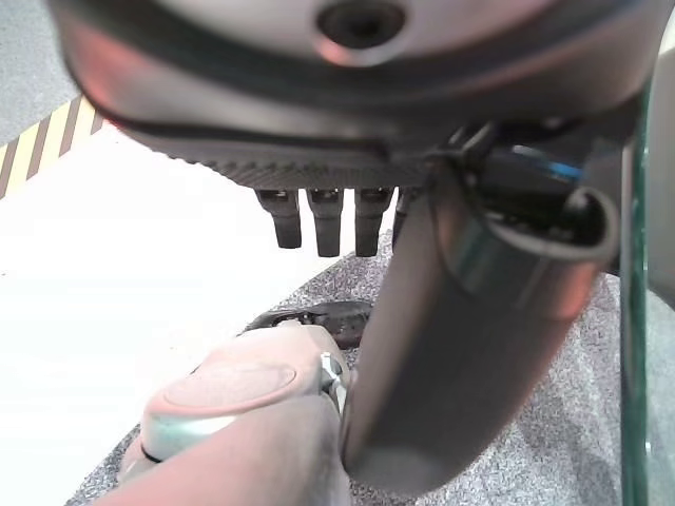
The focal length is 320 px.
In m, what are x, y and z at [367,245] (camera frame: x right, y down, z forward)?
(0.009, -0.012, 0.187)

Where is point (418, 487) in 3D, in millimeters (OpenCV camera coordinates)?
(18, 60, 86)

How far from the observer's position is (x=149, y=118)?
0.178 ft

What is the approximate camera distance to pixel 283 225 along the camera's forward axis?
15.9 centimetres

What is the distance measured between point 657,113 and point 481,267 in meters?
0.206

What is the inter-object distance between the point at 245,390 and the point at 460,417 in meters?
0.124

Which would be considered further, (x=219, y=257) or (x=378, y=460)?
(x=219, y=257)

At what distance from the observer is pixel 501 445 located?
46.8cm

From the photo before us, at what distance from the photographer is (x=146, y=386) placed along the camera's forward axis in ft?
1.437

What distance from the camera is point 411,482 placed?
85 mm

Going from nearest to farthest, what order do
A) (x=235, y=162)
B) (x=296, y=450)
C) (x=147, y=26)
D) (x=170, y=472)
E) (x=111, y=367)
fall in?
(x=147, y=26) < (x=235, y=162) < (x=170, y=472) < (x=296, y=450) < (x=111, y=367)

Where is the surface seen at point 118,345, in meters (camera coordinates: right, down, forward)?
(-0.323, 0.111, 0.443)

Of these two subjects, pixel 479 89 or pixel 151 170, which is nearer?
pixel 479 89

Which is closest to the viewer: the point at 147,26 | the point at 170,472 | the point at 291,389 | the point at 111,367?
the point at 147,26

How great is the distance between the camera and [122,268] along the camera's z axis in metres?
0.462

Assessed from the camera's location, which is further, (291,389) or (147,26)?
(291,389)

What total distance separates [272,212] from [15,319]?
52.6 cm

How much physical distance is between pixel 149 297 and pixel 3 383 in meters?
0.210

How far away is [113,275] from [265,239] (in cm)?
21.8

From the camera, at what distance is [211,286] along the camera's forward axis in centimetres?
47.0

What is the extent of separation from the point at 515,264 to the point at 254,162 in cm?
5.6

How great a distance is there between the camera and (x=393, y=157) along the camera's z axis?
0.061 metres

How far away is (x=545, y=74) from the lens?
0.047 meters
